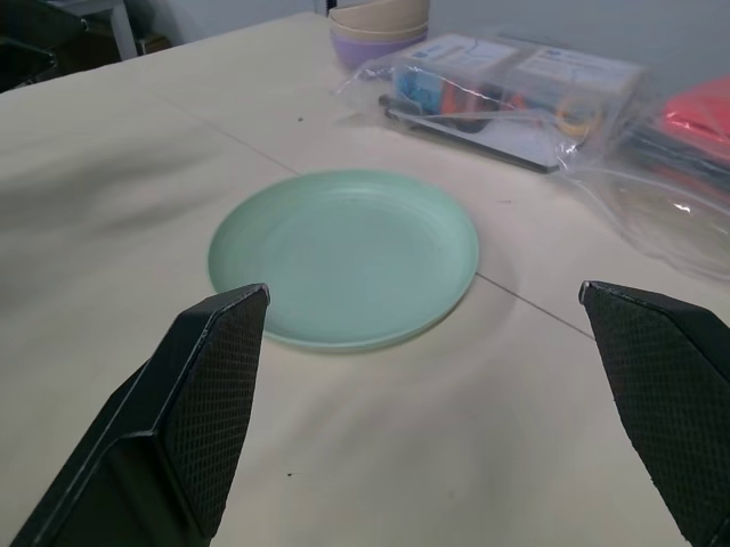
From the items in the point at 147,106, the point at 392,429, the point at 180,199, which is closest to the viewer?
the point at 392,429

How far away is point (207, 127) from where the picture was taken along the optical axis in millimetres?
530

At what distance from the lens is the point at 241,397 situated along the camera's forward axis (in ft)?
0.273

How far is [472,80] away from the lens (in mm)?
458

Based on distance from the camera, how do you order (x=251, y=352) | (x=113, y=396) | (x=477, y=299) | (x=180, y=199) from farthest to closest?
(x=180, y=199)
(x=477, y=299)
(x=251, y=352)
(x=113, y=396)

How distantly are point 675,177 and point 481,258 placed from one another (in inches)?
7.23

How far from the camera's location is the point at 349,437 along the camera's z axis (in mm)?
240

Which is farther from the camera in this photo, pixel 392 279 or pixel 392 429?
pixel 392 279

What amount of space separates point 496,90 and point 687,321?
0.441 meters

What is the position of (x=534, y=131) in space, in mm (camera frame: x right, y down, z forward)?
(173, -140, 443)

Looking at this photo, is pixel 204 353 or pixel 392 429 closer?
pixel 204 353

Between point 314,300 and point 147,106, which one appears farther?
point 147,106

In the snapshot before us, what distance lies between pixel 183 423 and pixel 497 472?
0.675ft

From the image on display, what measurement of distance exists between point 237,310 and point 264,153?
43.0 cm

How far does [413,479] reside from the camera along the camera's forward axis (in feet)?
0.734

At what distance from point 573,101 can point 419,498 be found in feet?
1.316

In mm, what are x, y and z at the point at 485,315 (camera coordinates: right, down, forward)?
(86, 29, 308)

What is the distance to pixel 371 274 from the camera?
0.343 m

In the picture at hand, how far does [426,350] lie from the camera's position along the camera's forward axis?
282 millimetres

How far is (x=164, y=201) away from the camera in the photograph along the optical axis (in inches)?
16.41

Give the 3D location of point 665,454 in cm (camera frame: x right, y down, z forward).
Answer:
(5.1, 3.0, 7.4)

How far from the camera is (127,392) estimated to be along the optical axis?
6.2cm

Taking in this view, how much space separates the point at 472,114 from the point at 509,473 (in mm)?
355
